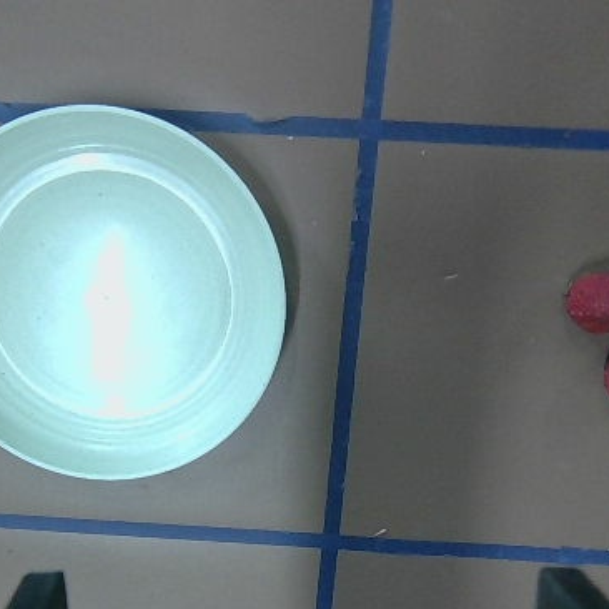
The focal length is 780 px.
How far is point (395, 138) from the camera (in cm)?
40.2
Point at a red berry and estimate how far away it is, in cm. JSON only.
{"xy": [599, 300], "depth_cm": 39.8}
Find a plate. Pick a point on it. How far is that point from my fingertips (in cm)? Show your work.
Where the fingertips would meet: pixel (300, 586), depth ≈ 15.9 cm
Plate: pixel (100, 298), depth ≈ 43.0 cm
Forward = object depth − fingertip depth = 43.0 − 15.9 = 27.1 cm
Right of the fingertips ≈ -9.1 cm
Down from the fingertips ≈ -9.3 cm
Straight-line distance = √(forward² + right² + down²) = √(27.1² + (-9.1)² + (-9.3)²) = 30.1 cm
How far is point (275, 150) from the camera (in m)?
0.41
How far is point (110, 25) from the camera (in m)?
0.39
